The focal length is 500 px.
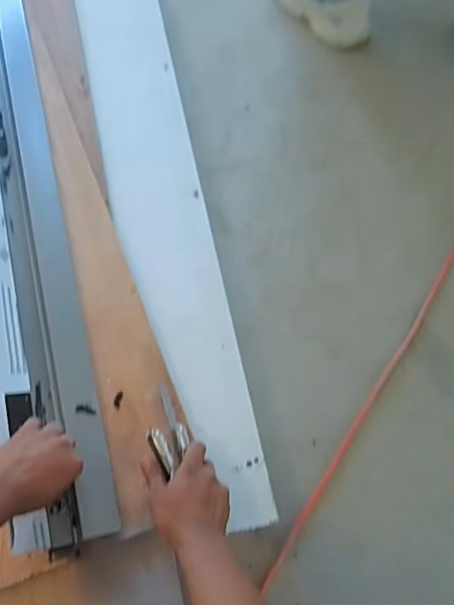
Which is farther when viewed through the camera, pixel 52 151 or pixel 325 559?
pixel 52 151

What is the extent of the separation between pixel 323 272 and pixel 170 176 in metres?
0.294

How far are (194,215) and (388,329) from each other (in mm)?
355

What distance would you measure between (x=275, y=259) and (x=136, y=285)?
0.799 feet

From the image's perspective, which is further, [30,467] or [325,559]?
[325,559]

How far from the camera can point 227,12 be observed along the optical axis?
46.17 inches

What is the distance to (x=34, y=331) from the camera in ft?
2.221

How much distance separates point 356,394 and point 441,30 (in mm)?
801

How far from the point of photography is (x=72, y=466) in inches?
20.44

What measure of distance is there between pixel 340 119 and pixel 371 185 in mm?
166

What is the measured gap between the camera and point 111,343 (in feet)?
2.266

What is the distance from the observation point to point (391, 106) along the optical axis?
3.409 feet

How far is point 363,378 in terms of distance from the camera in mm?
768

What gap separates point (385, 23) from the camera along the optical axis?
1.140 metres

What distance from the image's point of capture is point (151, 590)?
0.560 m

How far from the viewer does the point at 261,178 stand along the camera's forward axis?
3.097 ft

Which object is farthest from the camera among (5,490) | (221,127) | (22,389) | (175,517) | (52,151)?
(221,127)

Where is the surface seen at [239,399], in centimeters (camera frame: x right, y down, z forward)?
(1.7, 14.0, 67.5)

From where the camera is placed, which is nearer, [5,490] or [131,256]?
[5,490]

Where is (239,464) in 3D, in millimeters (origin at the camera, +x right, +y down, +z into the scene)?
(16, 220, 639)

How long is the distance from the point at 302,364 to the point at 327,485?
0.184 m

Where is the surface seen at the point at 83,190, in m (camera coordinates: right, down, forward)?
(-0.226, -0.164, 0.813)

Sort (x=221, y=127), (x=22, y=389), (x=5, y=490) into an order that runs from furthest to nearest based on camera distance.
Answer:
(x=221, y=127)
(x=22, y=389)
(x=5, y=490)
